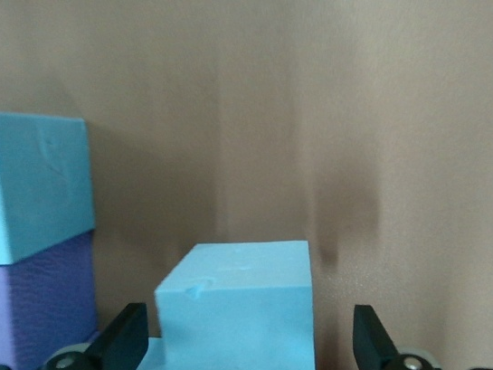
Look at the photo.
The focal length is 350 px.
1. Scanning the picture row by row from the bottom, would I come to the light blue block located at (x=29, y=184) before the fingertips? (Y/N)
N
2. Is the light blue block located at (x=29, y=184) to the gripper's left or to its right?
left
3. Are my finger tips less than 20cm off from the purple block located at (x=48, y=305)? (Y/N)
Y
